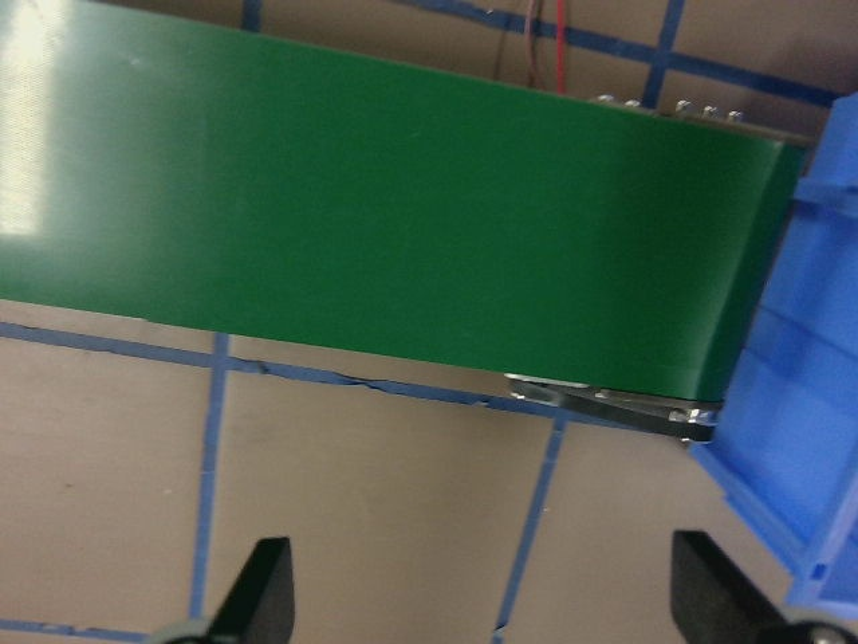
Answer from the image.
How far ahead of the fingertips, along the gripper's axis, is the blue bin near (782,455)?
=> I'd say 213 mm.
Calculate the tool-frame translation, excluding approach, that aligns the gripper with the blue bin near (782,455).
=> Aligning the claw with the blue bin near (782,455) in the gripper frame takes 199 mm right and 47 mm down.
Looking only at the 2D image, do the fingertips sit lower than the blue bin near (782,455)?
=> Yes.
